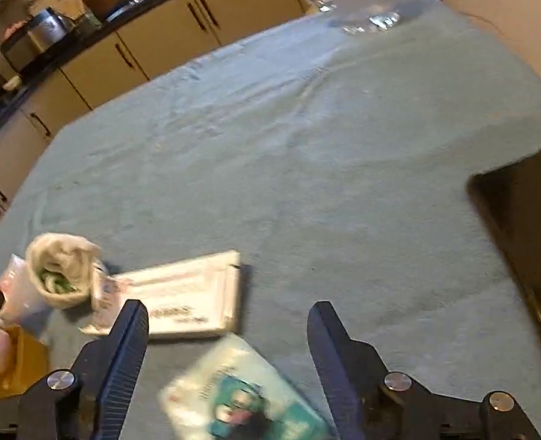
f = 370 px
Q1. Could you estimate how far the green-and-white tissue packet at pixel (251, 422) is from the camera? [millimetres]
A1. Looks like 143mm.

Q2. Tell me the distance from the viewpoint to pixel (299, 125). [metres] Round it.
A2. Maybe 0.32m.

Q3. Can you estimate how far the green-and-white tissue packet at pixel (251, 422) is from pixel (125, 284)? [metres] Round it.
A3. I get 0.15m.

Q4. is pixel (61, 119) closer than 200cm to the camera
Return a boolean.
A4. True

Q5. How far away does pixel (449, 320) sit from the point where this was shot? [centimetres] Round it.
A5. The depth is 16cm.

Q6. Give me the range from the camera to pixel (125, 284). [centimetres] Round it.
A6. It's roughly 25cm from the lens.

